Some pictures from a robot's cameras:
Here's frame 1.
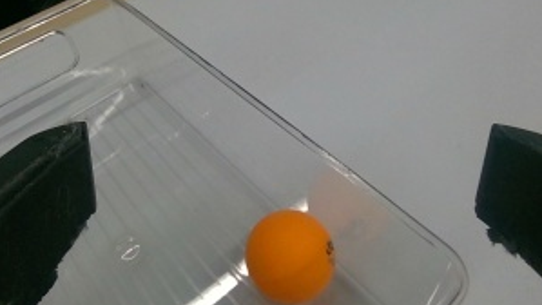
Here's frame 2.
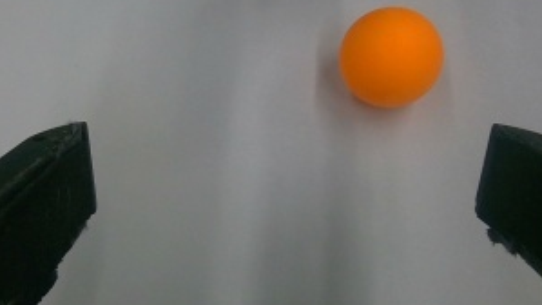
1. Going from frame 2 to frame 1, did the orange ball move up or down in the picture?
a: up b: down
b
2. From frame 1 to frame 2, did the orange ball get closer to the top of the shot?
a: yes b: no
a
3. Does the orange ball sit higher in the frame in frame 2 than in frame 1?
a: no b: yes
b
